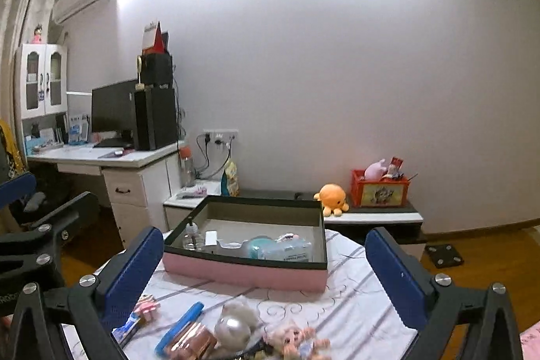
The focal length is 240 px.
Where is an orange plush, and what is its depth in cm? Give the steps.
Pixel: (330, 197)
Edges: (324, 185), (340, 216)
Apparent span = √((340 − 324)² + (216 − 185)²) = 35 px
Real span ≈ 18.2 cm
Distance = focal length × real span / apparent span = 240 × 18.2 / 35 = 124.8 cm
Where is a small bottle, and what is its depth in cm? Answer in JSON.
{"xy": [191, 237], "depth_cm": 44.2}
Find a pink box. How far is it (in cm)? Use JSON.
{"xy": [244, 270], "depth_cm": 34.2}
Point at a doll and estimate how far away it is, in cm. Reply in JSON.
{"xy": [300, 342], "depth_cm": 21.5}
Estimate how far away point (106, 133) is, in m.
1.67
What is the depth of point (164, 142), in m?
1.39
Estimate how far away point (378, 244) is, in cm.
9.2
